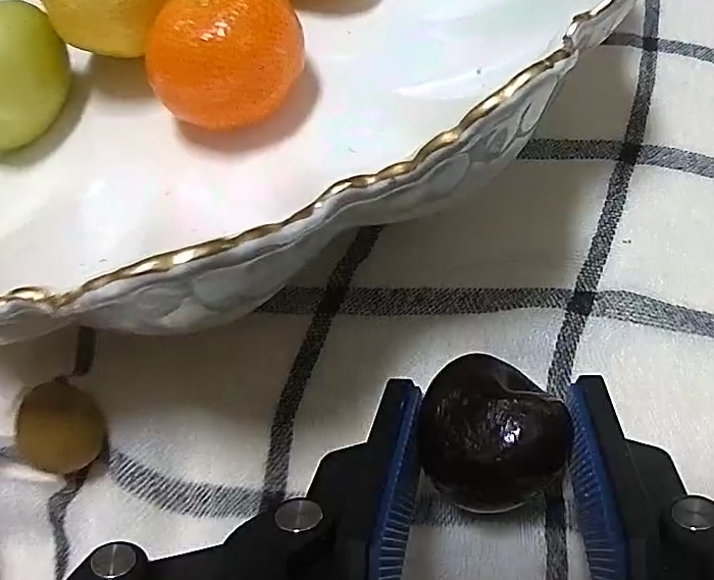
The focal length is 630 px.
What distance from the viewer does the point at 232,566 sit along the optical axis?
0.233 feet

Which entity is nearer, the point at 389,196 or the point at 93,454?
the point at 389,196

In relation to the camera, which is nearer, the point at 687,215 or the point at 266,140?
the point at 687,215

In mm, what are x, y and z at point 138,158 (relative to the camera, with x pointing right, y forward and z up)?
(-68, 182, 38)

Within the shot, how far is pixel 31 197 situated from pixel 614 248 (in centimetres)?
17.6

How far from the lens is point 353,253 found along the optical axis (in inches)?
6.48

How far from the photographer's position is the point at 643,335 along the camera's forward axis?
0.141 m

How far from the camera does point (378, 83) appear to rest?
18.2 cm

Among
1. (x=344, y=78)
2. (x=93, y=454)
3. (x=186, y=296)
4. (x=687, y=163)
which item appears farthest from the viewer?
(x=344, y=78)

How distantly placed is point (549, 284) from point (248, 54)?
9.8 cm

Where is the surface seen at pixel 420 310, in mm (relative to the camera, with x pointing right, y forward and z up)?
(16, 154, -5)

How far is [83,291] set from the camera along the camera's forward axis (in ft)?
0.284

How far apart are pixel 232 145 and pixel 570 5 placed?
102 mm

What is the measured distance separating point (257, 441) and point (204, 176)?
0.076 m

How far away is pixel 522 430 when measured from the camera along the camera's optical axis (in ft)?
0.354

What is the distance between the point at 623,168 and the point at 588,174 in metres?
0.011

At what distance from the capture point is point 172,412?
0.150 m

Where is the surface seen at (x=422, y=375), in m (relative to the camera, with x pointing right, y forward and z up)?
(0.015, 0.146, -0.020)

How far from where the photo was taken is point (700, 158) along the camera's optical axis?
16.2 cm

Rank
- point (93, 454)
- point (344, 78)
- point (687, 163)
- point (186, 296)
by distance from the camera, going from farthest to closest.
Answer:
1. point (344, 78)
2. point (687, 163)
3. point (93, 454)
4. point (186, 296)

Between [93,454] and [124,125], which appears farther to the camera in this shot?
[124,125]

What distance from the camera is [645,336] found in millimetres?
141

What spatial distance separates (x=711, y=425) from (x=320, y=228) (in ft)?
0.331
